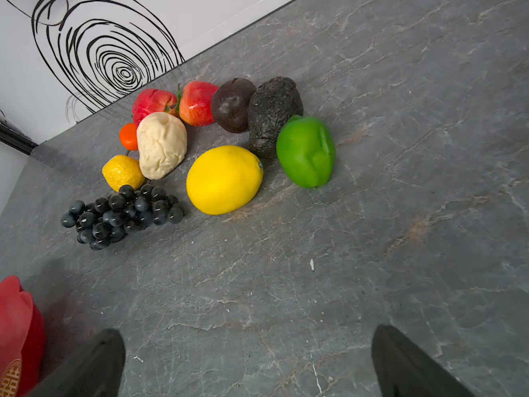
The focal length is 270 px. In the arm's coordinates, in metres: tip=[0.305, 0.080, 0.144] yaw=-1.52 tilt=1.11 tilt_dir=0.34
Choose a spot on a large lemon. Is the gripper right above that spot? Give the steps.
Large lemon: pixel (225, 177)
Where the gripper would land: (340, 357)
Error right in the picture ≈ -0.072 m
Error up in the picture ≈ 0.138 m
Picture right, in the arm's axes = (cos(yaw), sin(yaw)) = (cos(-1.52), sin(-1.52)) = (0.051, -0.999)
Picture up, in the arm's axes = (-sin(yaw), cos(yaw)) = (0.999, 0.051)
Move = error right × picture right + error up × picture up = -0.072 × (0.051, -0.999) + 0.138 × (0.999, 0.051) = (0.134, 0.079) m
Target = tip + move = (0.305, 0.080) + (0.134, 0.079) = (0.439, 0.159) m
Distance to move = √(0.134² + 0.079²) = 0.156 m
Lined up (within 0.02 m)? 0.156 ≥ 0.02, so no
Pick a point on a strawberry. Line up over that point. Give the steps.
Strawberry: pixel (195, 114)
Where the gripper would land: (340, 357)
Error right in the picture ≈ -0.139 m
Error up in the picture ≈ 0.267 m
Picture right, in the arm's axes = (cos(yaw), sin(yaw)) = (cos(-1.52), sin(-1.52)) = (0.051, -0.999)
Picture up, in the arm's axes = (-sin(yaw), cos(yaw)) = (0.999, 0.051)
Move = error right × picture right + error up × picture up = -0.139 × (0.051, -0.999) + 0.267 × (0.999, 0.051) = (0.260, 0.152) m
Target = tip + move = (0.305, 0.080) + (0.260, 0.152) = (0.565, 0.232) m
Distance to move = √(0.260² + 0.152²) = 0.301 m
Lined up before the move (within 0.02 m)? 0.301 ≥ 0.02, so no
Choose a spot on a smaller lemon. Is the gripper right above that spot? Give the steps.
Smaller lemon: pixel (121, 171)
Where the gripper would land: (340, 357)
Error right in the picture ≈ -0.256 m
Error up in the picture ≈ 0.212 m
Picture right, in the arm's axes = (cos(yaw), sin(yaw)) = (cos(-1.52), sin(-1.52)) = (0.051, -0.999)
Picture up, in the arm's axes = (-sin(yaw), cos(yaw)) = (0.999, 0.051)
Move = error right × picture right + error up × picture up = -0.256 × (0.051, -0.999) + 0.212 × (0.999, 0.051) = (0.199, 0.267) m
Target = tip + move = (0.305, 0.080) + (0.199, 0.267) = (0.504, 0.347) m
Distance to move = √(0.199² + 0.267²) = 0.333 m
Lined up (within 0.02 m)? 0.333 ≥ 0.02, so no
